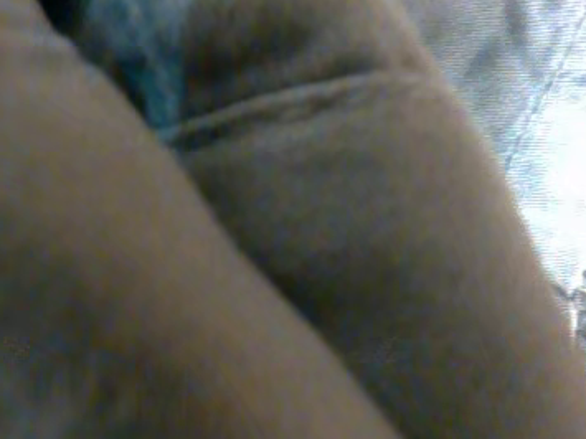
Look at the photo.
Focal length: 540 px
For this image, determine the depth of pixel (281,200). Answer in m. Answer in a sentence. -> The photo places pixel (281,200) at a depth of 0.083 metres.
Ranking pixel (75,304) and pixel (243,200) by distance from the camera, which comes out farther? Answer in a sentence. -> Looking at pixel (75,304) and pixel (243,200), the one further back is pixel (243,200).
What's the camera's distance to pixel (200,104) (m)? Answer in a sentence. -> Relative to the camera, pixel (200,104) sits at a depth of 0.086 metres.
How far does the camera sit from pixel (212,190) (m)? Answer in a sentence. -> In camera coordinates, pixel (212,190) has a depth of 0.084 metres.
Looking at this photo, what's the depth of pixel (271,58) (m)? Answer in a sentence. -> The camera sees pixel (271,58) at a depth of 0.087 metres.
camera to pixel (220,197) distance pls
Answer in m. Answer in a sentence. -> The range from the camera to pixel (220,197) is 0.083 metres.
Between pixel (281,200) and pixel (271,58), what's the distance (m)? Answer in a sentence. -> The 3D distance between pixel (281,200) and pixel (271,58) comes to 0.023 metres.
